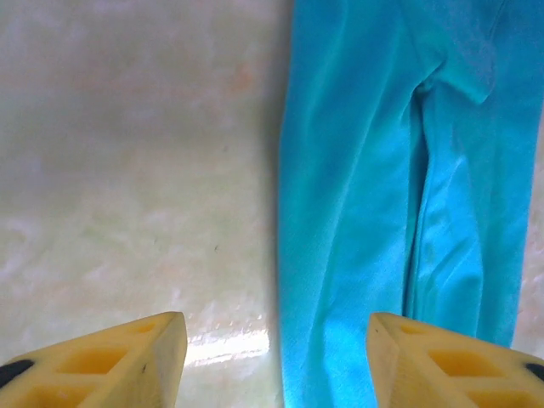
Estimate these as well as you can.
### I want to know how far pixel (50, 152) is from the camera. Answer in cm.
13.0 centimeters

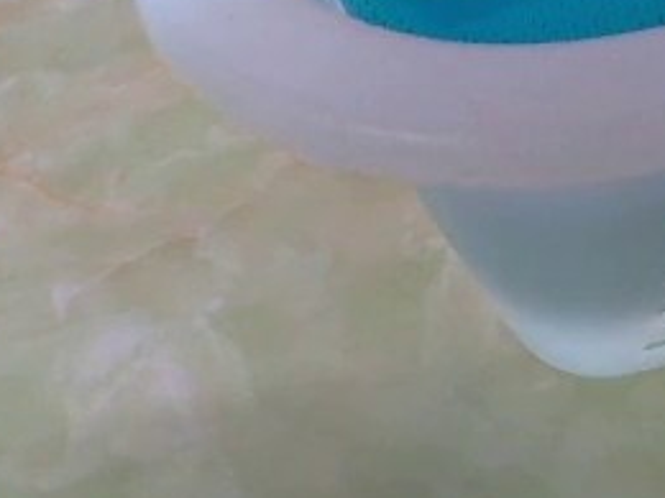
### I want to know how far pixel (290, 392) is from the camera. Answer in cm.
18.8 centimeters

